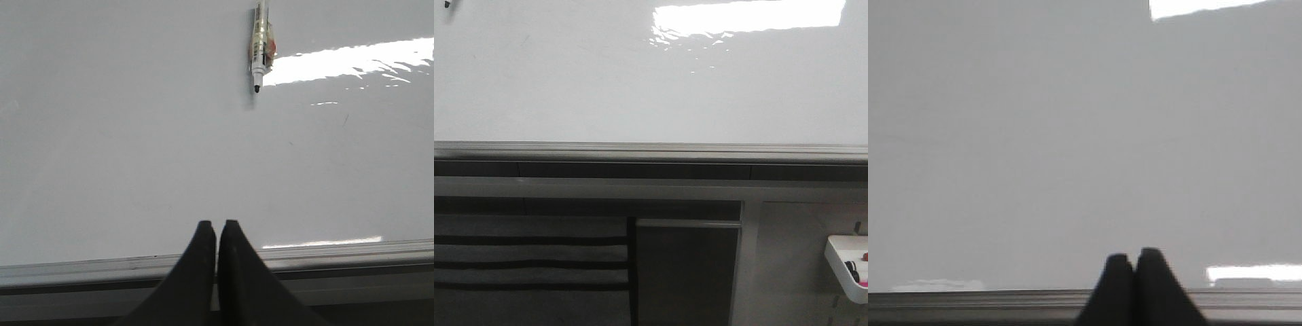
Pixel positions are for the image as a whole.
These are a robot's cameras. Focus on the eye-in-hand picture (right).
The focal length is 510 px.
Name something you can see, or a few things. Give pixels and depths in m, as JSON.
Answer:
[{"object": "whiteboard", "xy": [954, 118], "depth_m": 0.363}]

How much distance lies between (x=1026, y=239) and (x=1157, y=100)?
4.67 inches

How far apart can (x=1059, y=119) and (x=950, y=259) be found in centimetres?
11.2

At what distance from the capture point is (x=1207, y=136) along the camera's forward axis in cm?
30.5

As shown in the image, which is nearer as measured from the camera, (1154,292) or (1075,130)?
(1154,292)

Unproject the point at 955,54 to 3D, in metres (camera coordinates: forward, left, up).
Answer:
(0.375, 0.090, 0.077)

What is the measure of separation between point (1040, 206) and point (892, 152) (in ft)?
0.385

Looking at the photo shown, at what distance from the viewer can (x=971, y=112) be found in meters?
0.360

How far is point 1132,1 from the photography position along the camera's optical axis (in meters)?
0.340

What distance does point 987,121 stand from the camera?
13.94 inches

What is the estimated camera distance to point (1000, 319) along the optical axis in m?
0.316

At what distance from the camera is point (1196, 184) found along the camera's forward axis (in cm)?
30.0

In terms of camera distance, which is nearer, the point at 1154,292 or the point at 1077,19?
the point at 1154,292

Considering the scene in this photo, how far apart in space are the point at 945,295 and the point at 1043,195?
0.086 m

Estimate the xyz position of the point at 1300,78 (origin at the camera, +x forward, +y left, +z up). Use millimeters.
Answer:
(295, -128, 50)

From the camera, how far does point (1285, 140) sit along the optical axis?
0.290 m

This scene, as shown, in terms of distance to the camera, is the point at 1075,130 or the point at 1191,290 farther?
the point at 1075,130

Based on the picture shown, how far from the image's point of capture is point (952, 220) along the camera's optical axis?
0.345 metres
